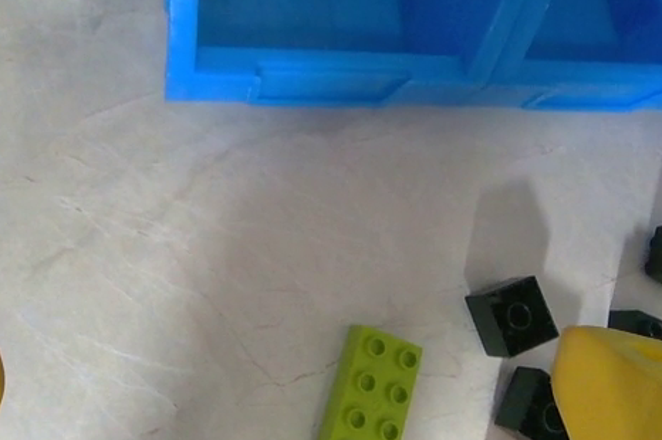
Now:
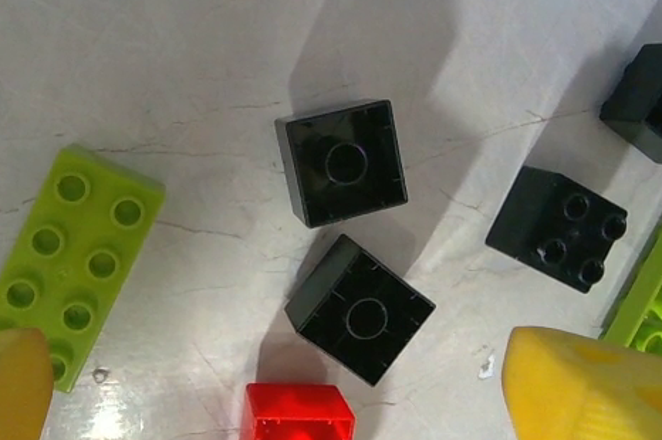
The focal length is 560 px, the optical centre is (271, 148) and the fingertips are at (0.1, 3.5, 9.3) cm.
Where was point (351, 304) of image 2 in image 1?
[543, 408]
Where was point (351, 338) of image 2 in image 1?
[549, 433]
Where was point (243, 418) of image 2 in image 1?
out of view
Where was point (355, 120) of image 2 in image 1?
[518, 289]
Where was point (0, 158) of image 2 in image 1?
[311, 338]
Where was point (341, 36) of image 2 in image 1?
[486, 243]
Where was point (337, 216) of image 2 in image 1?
[523, 349]
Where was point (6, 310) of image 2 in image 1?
[350, 431]
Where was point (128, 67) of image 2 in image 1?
[375, 275]
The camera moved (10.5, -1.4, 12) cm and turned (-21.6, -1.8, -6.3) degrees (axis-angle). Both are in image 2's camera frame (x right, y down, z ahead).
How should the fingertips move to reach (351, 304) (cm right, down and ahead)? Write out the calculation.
In image 1: (543, 408)
Lens distortion: small
With the camera's turn undone = (543, 408) rotated by (21.6, 1.8, 6.3) degrees = (520, 208)
Shift in x = 520 − 351 = 169 px
Pixels from centre = 520 − 271 = 249 px
Depth = (focal length × move right − pixels from centre × move ahead) ÷ shift = (560 × 10.5 − 249 × 12) ÷ 169 = (5880 − 2988) ÷ 169 = 2892 ÷ 169 = 17.1 cm
Right of the camera = (x − centre x) × depth ÷ focal length = (351 − 271) × 17.1 ÷ 560 = 2.4 cm
Down from the camera = (y − centre y) × depth ÷ focal length = (304 − 148) × 17.1 ÷ 560 = 4.8 cm
From the fingertips = (right, down, depth) − fingertips = (2.4, 4.8, 17.1) − (0.1, 3.5, 9.3) = (2.3, 1.3, 7.8) cm
If I closed now, would that point be between the fingertips? no
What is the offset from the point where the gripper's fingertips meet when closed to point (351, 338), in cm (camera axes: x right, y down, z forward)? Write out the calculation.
In image 1: (549, 433)
Lens distortion: small
With the camera's turn undone = (549, 433) rotated by (21.6, 1.8, 6.3) degrees = (519, 229)
Shift in x = 519 − 351 = 168 px
Pixels from centre = 519 − 271 = 248 px
Depth = (focal length × move right − pixels from centre × move ahead) ÷ shift = (560 × 10.5 − 248 × 12) ÷ 168 = (5880 − 2976) ÷ 168 = 2904 ÷ 168 = 17.3 cm
Right of the camera = (x − centre x) × depth ÷ focal length = (351 − 271) × 17.3 ÷ 560 = 2.5 cm
Down from the camera = (y − centre y) × depth ÷ focal length = (338 − 148) × 17.3 ÷ 560 = 5.9 cm
From the fingertips = (right, down, depth) − fingertips = (2.5, 5.9, 17.3) − (0.1, 3.5, 9.3) = (2.4, 2.4, 8.0) cm
If I closed now, would that point be between the fingertips? no
